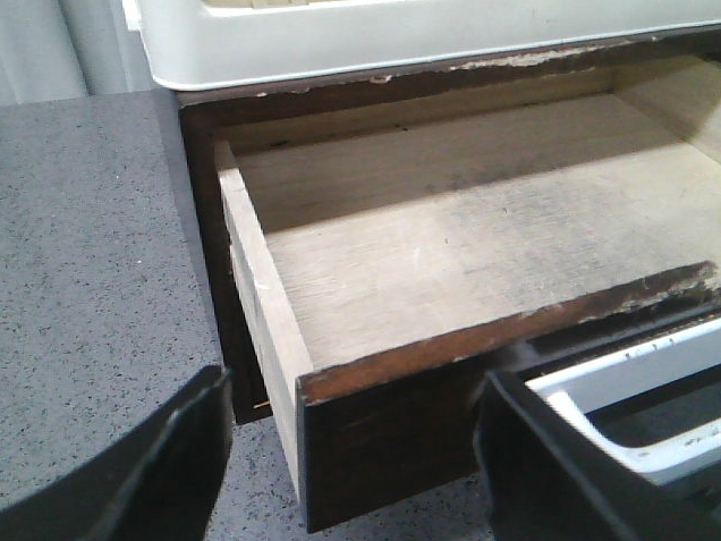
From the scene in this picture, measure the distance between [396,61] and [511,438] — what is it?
0.186 meters

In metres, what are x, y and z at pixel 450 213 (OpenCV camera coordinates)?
(0.050, -0.032, 0.310)

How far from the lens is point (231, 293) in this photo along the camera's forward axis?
0.272 m

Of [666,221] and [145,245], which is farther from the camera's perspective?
[145,245]

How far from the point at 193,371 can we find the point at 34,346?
11.3cm

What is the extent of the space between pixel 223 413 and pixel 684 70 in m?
0.385

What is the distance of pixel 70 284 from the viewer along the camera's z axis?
43.3 cm

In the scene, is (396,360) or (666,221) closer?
(396,360)

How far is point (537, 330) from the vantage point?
6.22 inches

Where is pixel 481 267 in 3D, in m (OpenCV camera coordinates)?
(0.061, -0.002, 0.282)

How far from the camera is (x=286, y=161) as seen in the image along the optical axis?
329mm

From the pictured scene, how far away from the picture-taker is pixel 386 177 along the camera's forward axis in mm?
329

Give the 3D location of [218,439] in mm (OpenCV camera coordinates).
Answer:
(-25, 30, 100)

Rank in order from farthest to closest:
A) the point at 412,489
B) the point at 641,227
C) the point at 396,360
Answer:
the point at 641,227 > the point at 412,489 > the point at 396,360

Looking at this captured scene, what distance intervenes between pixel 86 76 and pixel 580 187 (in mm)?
596

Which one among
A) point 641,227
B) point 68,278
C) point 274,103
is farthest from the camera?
point 68,278

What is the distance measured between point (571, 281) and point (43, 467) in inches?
12.03

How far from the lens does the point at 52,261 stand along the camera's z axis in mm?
451

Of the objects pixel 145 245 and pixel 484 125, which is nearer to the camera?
pixel 484 125

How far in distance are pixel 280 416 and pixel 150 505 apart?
5.00 inches

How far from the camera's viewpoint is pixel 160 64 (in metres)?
0.215

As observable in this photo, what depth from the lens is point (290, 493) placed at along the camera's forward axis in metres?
0.316

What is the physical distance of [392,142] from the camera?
0.354m
